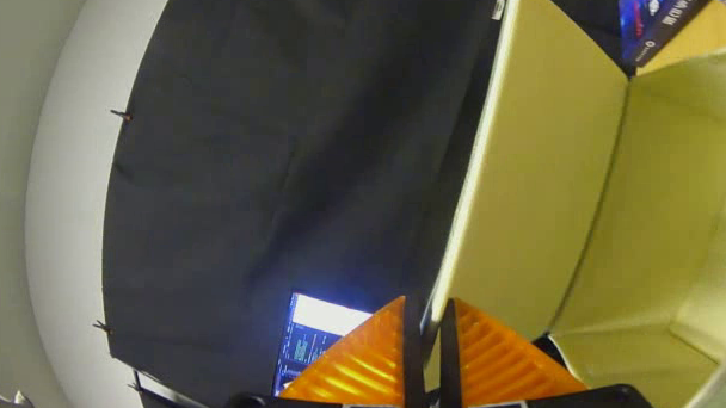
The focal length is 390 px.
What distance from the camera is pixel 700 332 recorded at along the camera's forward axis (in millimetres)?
250

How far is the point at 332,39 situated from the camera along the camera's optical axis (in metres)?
1.06

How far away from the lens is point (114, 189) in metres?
1.21

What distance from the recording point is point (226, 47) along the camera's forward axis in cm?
113.0

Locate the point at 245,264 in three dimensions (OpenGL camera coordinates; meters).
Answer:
(-0.354, -0.214, -1.131)

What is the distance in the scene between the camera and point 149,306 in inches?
47.01

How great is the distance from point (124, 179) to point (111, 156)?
0.469 ft

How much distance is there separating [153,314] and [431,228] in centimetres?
102.1

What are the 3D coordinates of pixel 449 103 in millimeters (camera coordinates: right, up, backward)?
(230, 310, -1000)

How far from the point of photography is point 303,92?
108.0 centimetres

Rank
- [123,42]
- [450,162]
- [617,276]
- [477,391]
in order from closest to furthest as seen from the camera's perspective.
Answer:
[477,391] → [617,276] → [450,162] → [123,42]

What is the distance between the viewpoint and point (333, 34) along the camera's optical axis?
41.53 inches

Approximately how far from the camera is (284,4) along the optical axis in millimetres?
1091

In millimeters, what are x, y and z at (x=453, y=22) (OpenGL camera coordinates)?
(245, 593, -980)

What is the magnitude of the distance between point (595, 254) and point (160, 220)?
1241 millimetres

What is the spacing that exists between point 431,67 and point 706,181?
2.864 feet

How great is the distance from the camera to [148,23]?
1219 mm

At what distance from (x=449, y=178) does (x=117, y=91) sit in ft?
4.16

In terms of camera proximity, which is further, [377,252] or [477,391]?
[377,252]

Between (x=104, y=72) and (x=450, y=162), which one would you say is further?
(x=104, y=72)

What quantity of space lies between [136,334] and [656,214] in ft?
5.13

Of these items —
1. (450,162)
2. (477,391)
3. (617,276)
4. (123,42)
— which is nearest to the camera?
(477,391)
